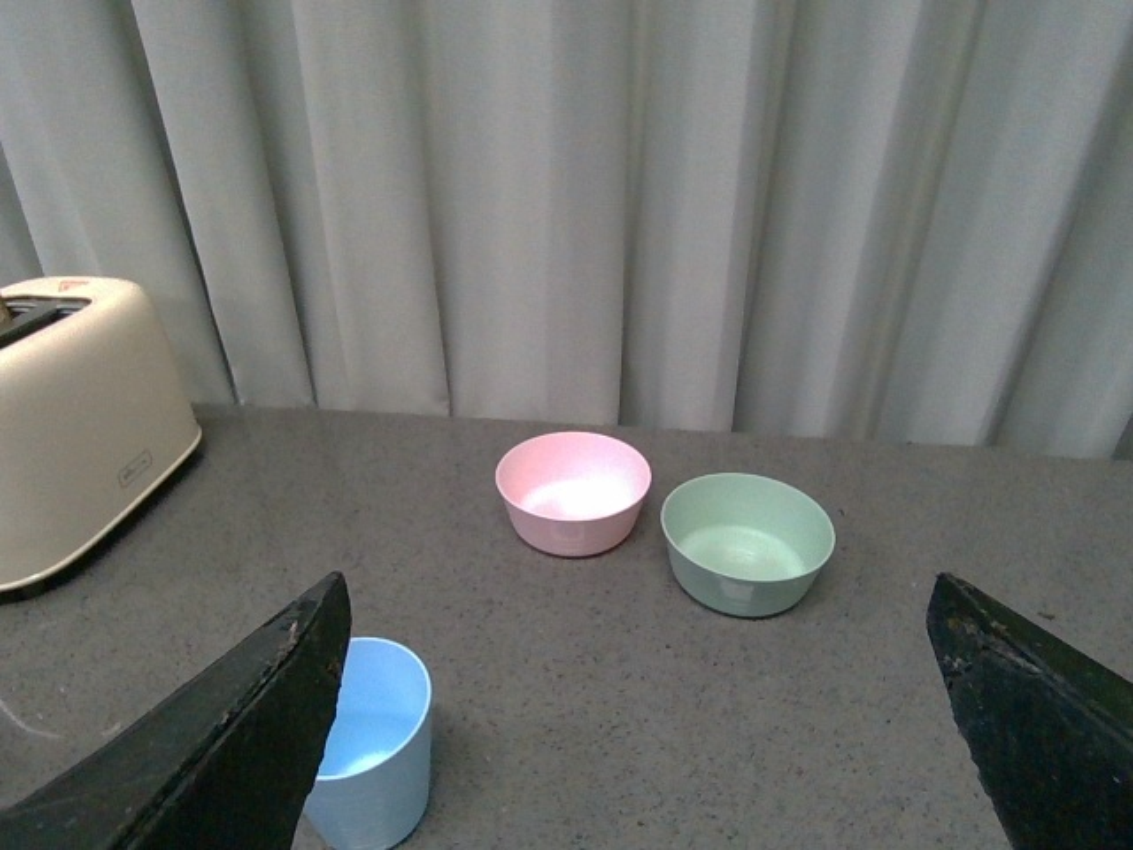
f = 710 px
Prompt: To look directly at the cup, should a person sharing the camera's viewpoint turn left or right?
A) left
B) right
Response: A

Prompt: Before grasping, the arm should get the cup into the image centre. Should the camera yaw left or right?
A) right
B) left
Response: B

